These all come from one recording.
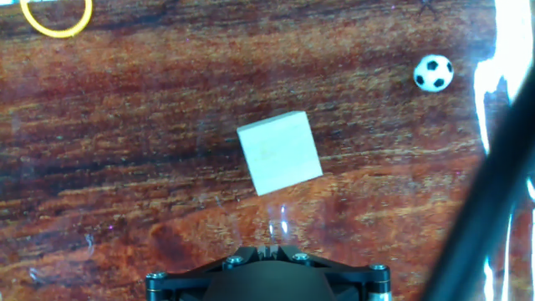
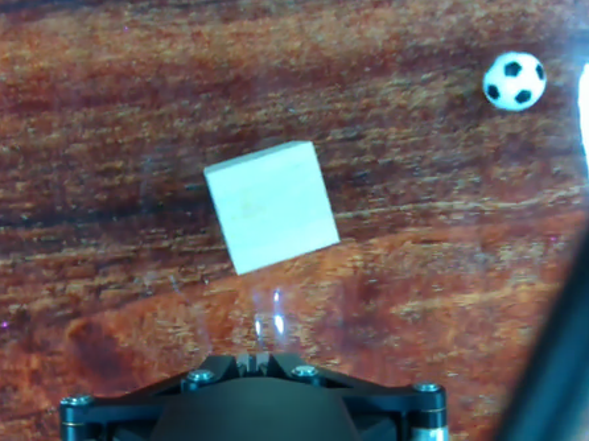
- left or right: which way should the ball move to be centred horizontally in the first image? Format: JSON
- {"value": "left"}
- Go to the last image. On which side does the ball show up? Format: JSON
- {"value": "right"}
